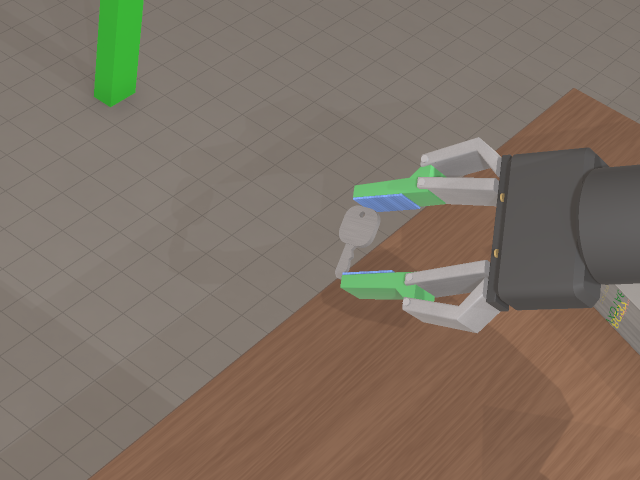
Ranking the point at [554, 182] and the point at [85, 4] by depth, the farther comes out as the point at [85, 4].
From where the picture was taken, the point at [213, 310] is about 2.0 m away.
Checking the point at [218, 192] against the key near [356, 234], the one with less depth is the key near [356, 234].
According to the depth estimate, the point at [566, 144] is 1.4 m from the camera.
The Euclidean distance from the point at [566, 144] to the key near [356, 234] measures 0.5 m.
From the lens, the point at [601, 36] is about 2.7 m away.
